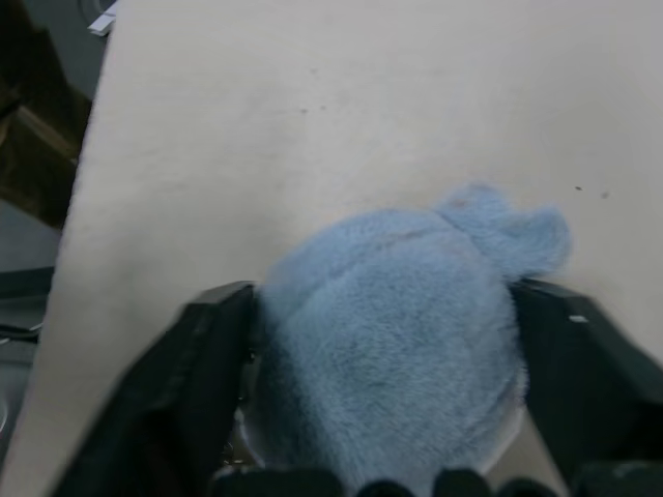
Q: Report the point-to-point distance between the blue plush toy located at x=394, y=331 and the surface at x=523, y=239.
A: approximately 41 mm
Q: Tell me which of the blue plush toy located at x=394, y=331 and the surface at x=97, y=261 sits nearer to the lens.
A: the blue plush toy located at x=394, y=331
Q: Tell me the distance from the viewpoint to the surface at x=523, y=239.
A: approximately 97 mm
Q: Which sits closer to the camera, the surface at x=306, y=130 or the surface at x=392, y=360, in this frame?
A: the surface at x=392, y=360
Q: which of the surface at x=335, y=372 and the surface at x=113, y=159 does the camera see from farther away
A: the surface at x=113, y=159
